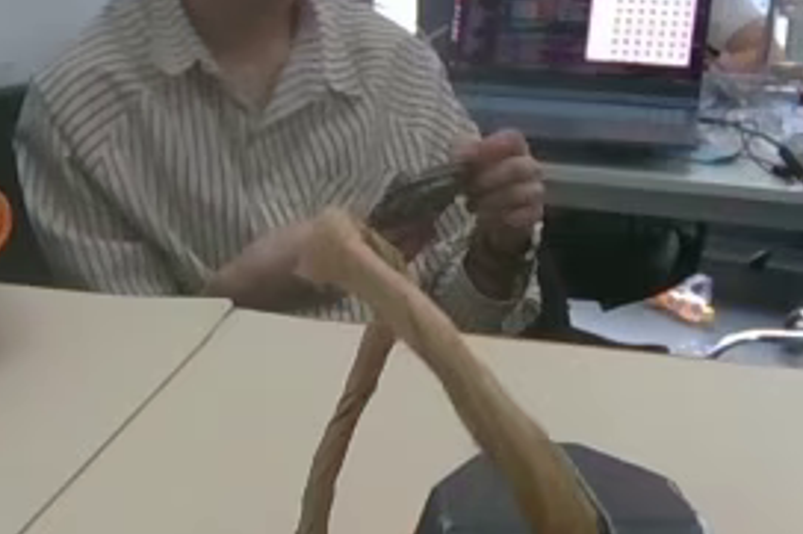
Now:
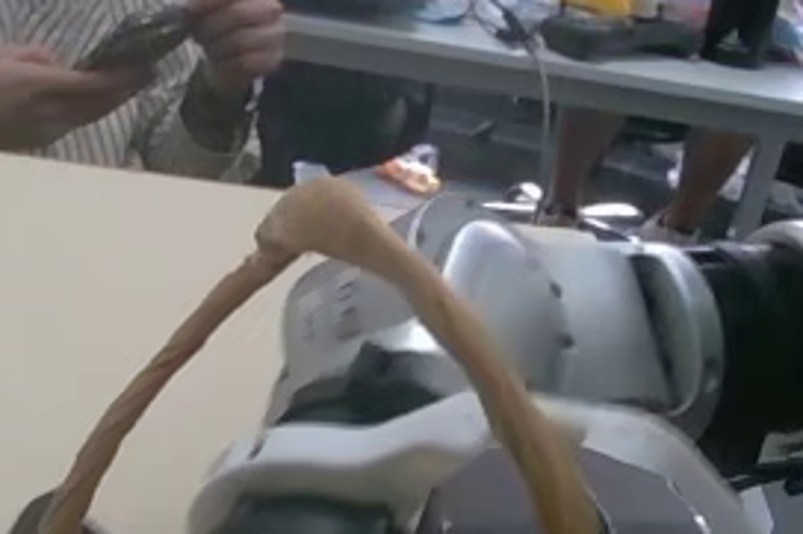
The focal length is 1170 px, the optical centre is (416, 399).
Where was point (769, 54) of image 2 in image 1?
out of view
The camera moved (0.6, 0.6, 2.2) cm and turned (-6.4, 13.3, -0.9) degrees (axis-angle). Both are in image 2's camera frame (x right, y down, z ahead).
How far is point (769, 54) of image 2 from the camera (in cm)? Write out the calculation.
Match in image 1: out of view, so can't triangulate
Depth by eye ≈ 123.6 cm
